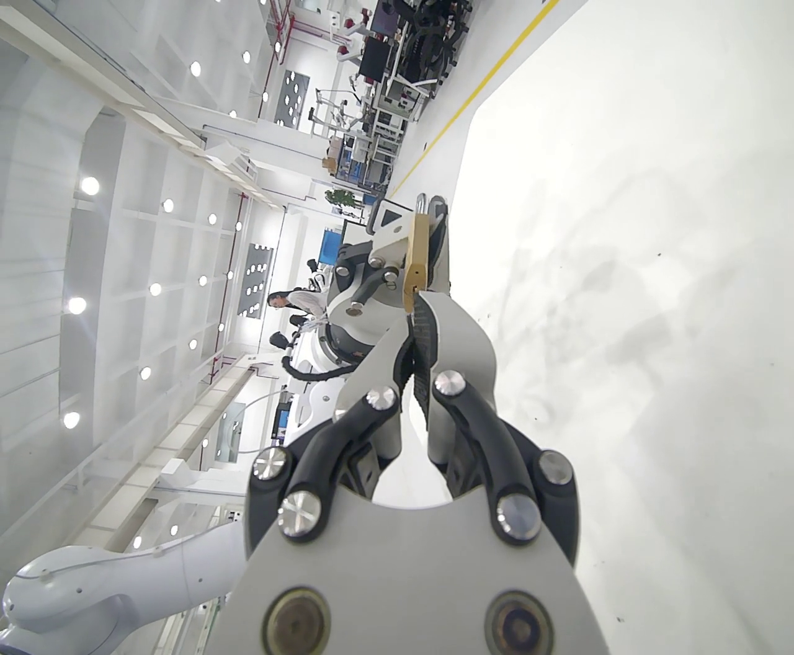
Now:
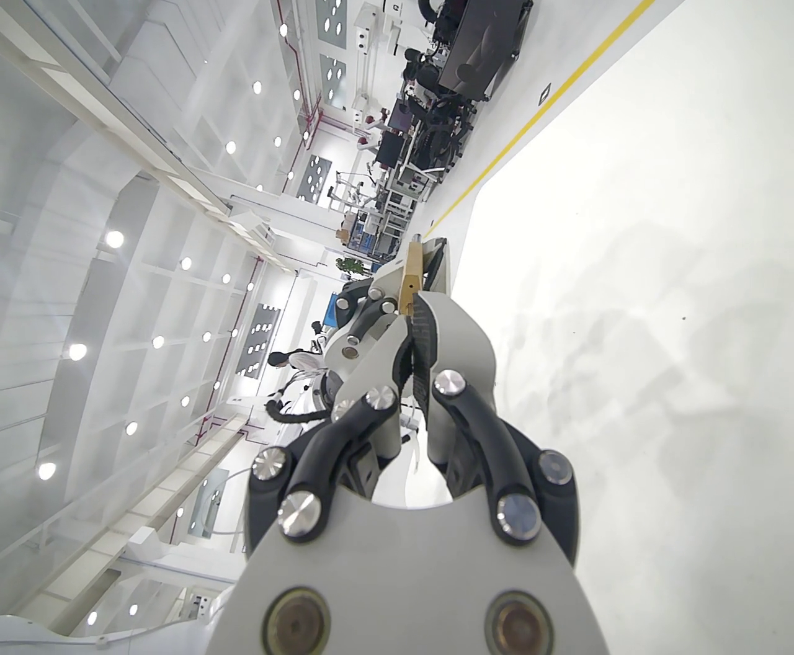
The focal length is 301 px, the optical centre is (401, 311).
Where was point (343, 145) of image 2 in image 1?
[321, 56]
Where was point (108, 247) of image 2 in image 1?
[85, 195]
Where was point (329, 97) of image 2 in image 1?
[300, 0]
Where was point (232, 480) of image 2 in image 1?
[250, 409]
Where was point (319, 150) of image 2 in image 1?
[294, 64]
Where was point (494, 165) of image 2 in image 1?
[494, 75]
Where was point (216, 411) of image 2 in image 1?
[225, 351]
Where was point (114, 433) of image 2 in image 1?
[130, 379]
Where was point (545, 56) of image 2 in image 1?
out of view
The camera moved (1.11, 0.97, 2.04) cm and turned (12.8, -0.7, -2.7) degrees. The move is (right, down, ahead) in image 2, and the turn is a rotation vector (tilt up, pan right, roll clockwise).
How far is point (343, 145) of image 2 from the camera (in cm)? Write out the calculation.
Match in image 1: (321, 56)
Lens distortion: too large to triangulate
Depth by eye ≈ 631.1 cm
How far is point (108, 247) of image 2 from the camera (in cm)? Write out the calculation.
Match in image 1: (85, 195)
Lens distortion: too large to triangulate
Depth by eye ≈ 311.9 cm
